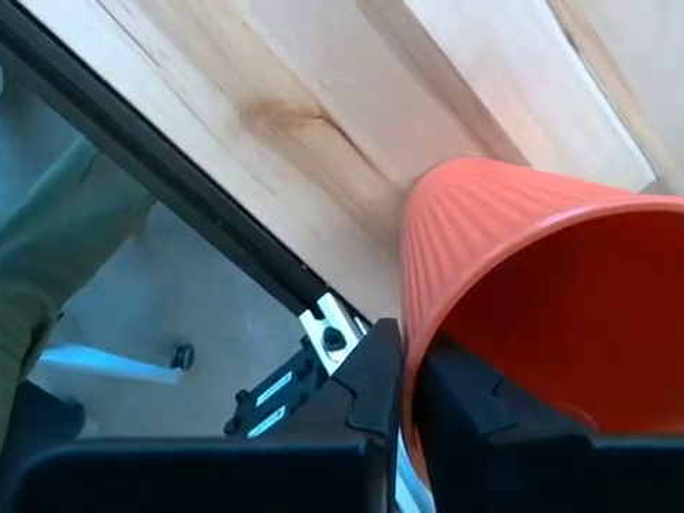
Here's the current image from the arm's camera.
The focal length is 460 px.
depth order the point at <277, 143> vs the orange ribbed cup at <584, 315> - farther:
the point at <277, 143>
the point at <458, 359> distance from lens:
3.2 in
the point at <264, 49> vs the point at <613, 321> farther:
the point at <264, 49>
